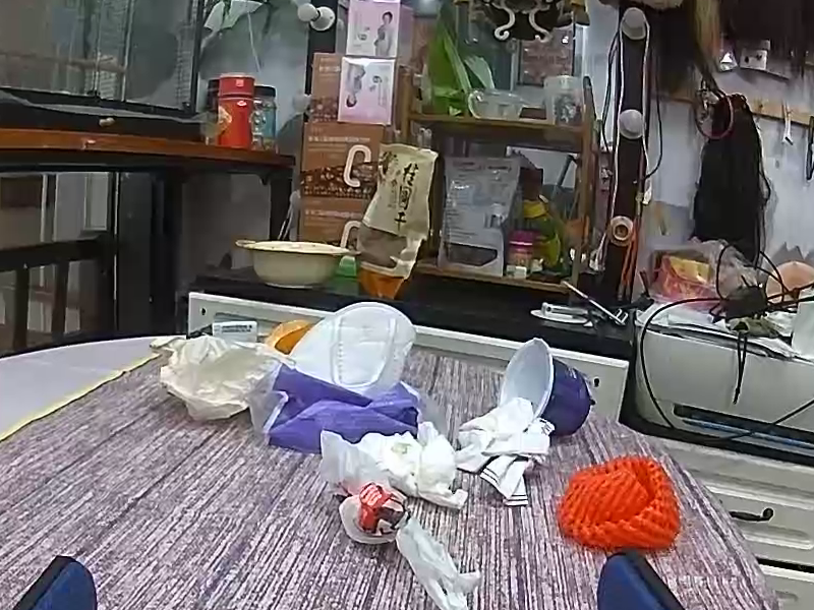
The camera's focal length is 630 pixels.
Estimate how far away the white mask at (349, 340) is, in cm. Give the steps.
True size ≈ 9.1 cm
Edges: (313, 327), (405, 361)
Apparent size = sqrt((405 - 313)^2 + (361 - 327)^2) = 98 px
Distance from the camera = focal length * true size / apparent size = 630 * 9.1 / 98 = 58.5 cm
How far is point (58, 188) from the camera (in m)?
1.531
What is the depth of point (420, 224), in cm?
100.6
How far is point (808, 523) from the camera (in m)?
0.798
